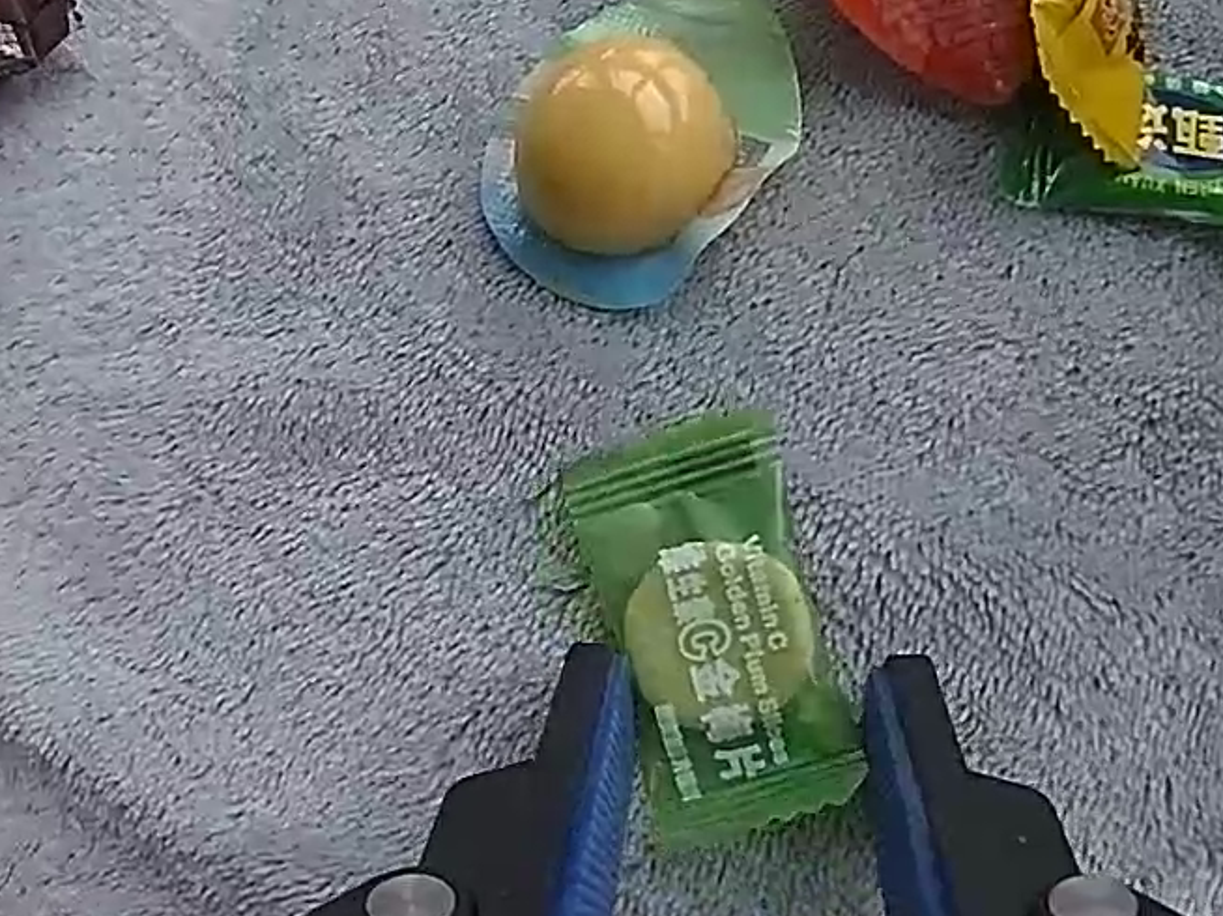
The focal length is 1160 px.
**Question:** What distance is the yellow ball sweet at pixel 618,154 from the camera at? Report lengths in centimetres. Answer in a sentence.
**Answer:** The distance between the lens and the yellow ball sweet at pixel 618,154 is 13.2 centimetres.

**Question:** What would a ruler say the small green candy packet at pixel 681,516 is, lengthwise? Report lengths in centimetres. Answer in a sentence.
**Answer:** A ruler laid along the small green candy packet at pixel 681,516 would read about 4.6 centimetres.

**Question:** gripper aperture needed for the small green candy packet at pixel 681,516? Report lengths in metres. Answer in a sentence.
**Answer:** The breadth of the small green candy packet at pixel 681,516 is about 0.020 metres.

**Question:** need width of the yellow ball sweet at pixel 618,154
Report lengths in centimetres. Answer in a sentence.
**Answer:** Measured across, the yellow ball sweet at pixel 618,154 comes to 2.7 centimetres.

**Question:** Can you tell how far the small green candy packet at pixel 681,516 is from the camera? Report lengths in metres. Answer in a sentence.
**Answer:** The small green candy packet at pixel 681,516 sits 0.128 metres from the camera.

